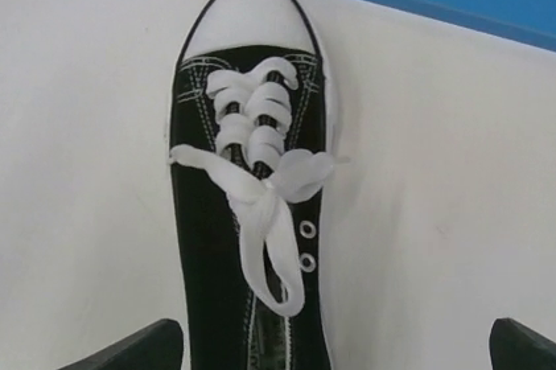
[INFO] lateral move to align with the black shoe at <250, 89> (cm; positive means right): -4.1
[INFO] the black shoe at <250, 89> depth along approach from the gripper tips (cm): 13.2
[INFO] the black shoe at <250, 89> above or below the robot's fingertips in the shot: above
